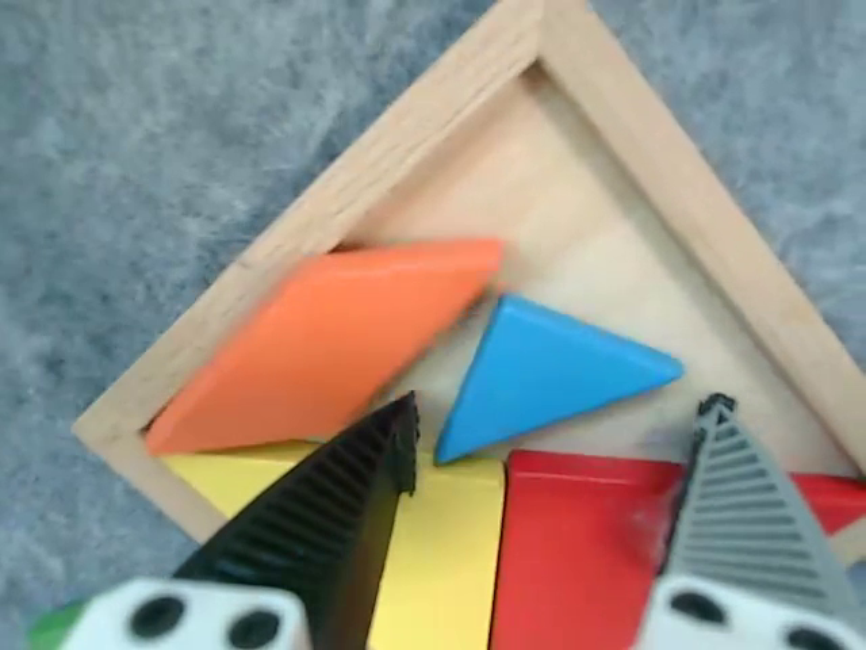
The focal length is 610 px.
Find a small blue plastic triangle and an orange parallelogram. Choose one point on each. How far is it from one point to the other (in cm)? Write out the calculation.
Small blue plastic triangle: pixel (541, 373), depth ≈ 10.7 cm
Orange parallelogram: pixel (326, 340), depth ≈ 10.7 cm
Gap in the image plane ≈ 3.8 cm
Depth gap = 10.7 - 10.7 = 0.0 cm
Distance = sqrt(gap in the image plane^2 + depth gap^2) = sqrt(3.8^2 + 0.0^2) = 3.8 cm
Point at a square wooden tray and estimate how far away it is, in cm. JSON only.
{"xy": [394, 150], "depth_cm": 9.7}
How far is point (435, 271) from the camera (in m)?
0.102
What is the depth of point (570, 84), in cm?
9.3
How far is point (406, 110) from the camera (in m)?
0.096
